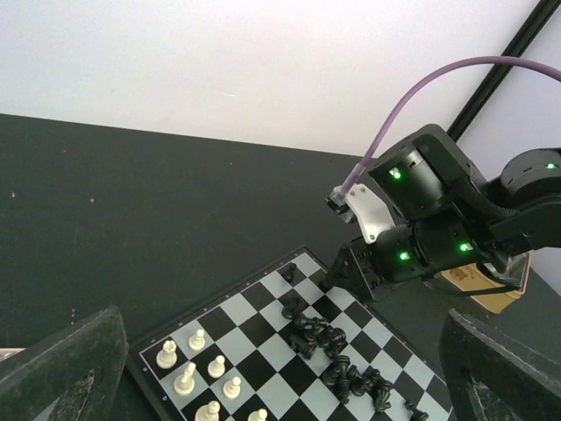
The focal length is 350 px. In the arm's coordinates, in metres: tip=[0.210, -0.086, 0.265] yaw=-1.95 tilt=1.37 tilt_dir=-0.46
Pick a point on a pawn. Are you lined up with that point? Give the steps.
Pawn: pixel (166, 357)
Spot straight below the gripper: below the image
Offset right in the image: about -0.030 m
Offset up in the image: about 0.108 m
Image right, in the arm's axes = (cos(yaw), sin(yaw)) = (cos(-1.95), sin(-1.95)) = (-0.370, -0.929)
Image up, in the arm's axes = (-sin(yaw), cos(yaw)) = (0.929, -0.370)
Move = offset right * image right + offset up * image up = -0.030 * (-0.370, -0.929) + 0.108 * (0.929, -0.370) = (0.111, -0.012) m
New position = tip + move = (0.210, -0.086) + (0.111, -0.012) = (0.321, -0.098) m
Length of the move = sqrt(0.111^2 + (-0.012)^2) = 0.112 m
Lined up (within 0.02 m)? 0.112 >= 0.02, so no
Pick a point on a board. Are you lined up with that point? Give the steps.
Board: pixel (246, 328)
Spot straight below the gripper: below the image
Offset right in the image: about 0.043 m
Offset up in the image: about 0.162 m
Image right, in the arm's axes = (cos(yaw), sin(yaw)) = (cos(-1.95), sin(-1.95)) = (-0.370, -0.929)
Image up, in the arm's axes = (-sin(yaw), cos(yaw)) = (0.929, -0.370)
Move = offset right * image right + offset up * image up = 0.043 * (-0.370, -0.929) + 0.162 * (0.929, -0.370) = (0.135, -0.100) m
New position = tip + move = (0.210, -0.086) + (0.135, -0.100) = (0.345, -0.186) m
Length of the move = sqrt(0.135^2 + (-0.100)^2) = 0.168 m
Lined up (within 0.02 m)? 0.168 >= 0.02, so no
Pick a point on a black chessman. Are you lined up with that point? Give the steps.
Black chessman: pixel (289, 272)
Spot straight below the gripper: below the image
Offset right in the image: about 0.091 m
Offset up in the image: about 0.254 m
Image right, in the arm's axes = (cos(yaw), sin(yaw)) = (cos(-1.95), sin(-1.95)) = (-0.370, -0.929)
Image up, in the arm's axes = (-sin(yaw), cos(yaw)) = (0.929, -0.370)
Move = offset right * image right + offset up * image up = 0.091 * (-0.370, -0.929) + 0.254 * (0.929, -0.370) = (0.202, -0.179) m
New position = tip + move = (0.210, -0.086) + (0.202, -0.179) = (0.412, -0.265) m
Length of the move = sqrt(0.202^2 + (-0.179)^2) = 0.270 m
Lined up (within 0.02 m)? 0.270 >= 0.02, so no
